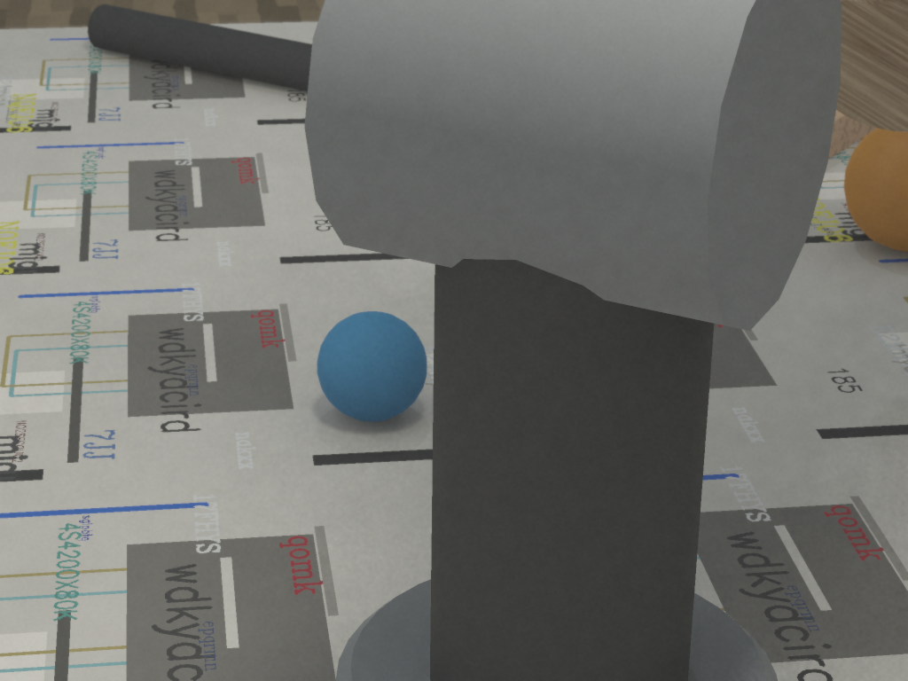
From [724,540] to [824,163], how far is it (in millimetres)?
208

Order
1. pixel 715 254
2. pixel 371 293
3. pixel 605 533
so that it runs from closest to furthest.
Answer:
pixel 715 254 → pixel 605 533 → pixel 371 293

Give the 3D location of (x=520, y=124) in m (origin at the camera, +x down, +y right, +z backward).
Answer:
(-0.046, 0.014, -0.450)

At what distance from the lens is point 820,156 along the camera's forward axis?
0.51 m

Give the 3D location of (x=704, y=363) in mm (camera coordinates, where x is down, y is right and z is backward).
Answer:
(5, 60, -505)

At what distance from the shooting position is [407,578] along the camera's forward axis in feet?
2.17

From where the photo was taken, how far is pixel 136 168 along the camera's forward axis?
3.274 ft

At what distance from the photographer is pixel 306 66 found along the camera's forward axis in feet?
3.57

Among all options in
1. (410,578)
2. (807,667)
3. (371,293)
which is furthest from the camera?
(371,293)

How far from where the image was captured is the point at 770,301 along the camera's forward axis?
19.34 inches

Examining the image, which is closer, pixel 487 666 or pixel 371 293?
pixel 487 666

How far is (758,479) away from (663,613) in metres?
0.21

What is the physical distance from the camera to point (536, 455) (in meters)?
0.49

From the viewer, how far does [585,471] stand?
1.617 feet

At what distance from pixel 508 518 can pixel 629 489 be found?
0.03 meters

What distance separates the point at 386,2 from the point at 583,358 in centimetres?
9.2

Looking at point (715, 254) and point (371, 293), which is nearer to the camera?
point (715, 254)

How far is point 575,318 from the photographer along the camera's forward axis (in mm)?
476

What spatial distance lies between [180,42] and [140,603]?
539 mm

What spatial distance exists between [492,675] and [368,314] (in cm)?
24.8

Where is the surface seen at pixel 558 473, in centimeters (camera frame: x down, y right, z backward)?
(3.1, 2.5, -49.3)

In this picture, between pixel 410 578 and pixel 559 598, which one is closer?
pixel 559 598

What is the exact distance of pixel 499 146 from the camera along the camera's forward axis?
453 mm
